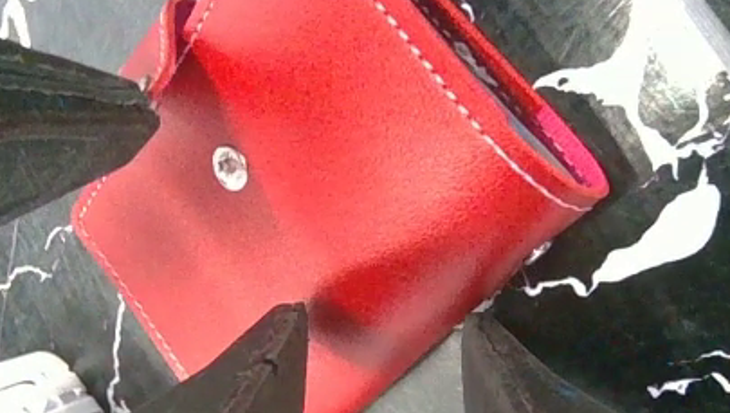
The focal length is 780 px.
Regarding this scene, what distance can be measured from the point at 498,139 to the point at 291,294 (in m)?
0.056

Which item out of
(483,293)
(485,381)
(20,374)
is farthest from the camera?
(20,374)

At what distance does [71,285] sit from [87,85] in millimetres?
123

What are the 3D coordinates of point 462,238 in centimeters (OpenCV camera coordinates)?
(1.6, 0.5, 12.7)

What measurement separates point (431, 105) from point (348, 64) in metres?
0.017

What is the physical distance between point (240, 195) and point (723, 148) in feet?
0.284

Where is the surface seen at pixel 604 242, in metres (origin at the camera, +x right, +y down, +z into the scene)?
(0.041, 0.006, 0.131)

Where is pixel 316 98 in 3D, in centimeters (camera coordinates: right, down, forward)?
(-0.8, -1.8, 13.5)

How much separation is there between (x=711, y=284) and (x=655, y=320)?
1.2cm

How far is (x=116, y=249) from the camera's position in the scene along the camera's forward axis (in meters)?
0.181

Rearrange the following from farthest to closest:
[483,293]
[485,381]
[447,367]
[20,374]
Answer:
[20,374] > [447,367] > [483,293] > [485,381]

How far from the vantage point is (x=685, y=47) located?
117mm

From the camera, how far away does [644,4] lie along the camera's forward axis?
119 millimetres

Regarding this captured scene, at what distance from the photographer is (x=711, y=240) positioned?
0.394 ft

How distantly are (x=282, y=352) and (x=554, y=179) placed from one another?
0.160 ft

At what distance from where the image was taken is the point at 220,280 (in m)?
0.163

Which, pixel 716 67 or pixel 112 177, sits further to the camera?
pixel 112 177

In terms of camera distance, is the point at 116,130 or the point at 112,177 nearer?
the point at 116,130

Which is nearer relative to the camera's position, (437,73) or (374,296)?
(437,73)

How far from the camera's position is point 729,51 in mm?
116

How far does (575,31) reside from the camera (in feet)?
0.414

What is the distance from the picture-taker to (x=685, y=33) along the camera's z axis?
0.116 metres

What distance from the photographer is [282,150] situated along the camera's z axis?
14.3 centimetres
